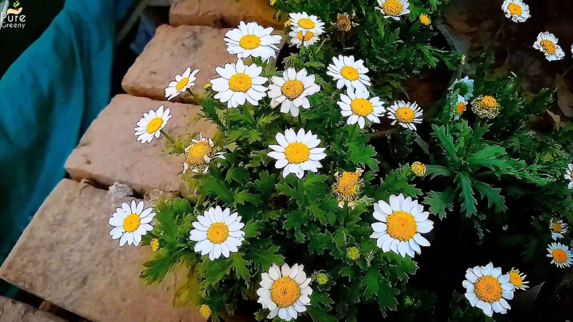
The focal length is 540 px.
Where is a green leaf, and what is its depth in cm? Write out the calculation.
Position in the image: (466, 193)
Edge pixels: (461, 171), (471, 214)
Size in the image = √((471 - 461)² + (214 - 171)²) = 44 px
True size ≈ 2.7 cm
Depth = focal length · true size / size in the image = 540 · 2.7 / 44 = 33.1 cm
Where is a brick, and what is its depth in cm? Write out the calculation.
Position in the image: (130, 155)
Edge pixels: (66, 161), (215, 131)
Size in the image = √((215 - 66)² + (161 - 131)²) = 152 px
True size ≈ 11.9 cm
Depth = focal length · true size / size in the image = 540 · 11.9 / 152 = 42.3 cm
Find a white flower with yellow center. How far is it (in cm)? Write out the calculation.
Position in the image: (400, 226)
Edge pixels: (381, 200), (419, 253)
Size in the image = √((419 - 381)² + (253 - 200)²) = 65 px
True size ≈ 3.3 cm
Depth = focal length · true size / size in the image = 540 · 3.3 / 65 = 27.4 cm
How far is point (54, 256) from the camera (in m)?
0.395
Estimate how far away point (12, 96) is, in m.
0.462
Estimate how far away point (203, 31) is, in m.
0.483
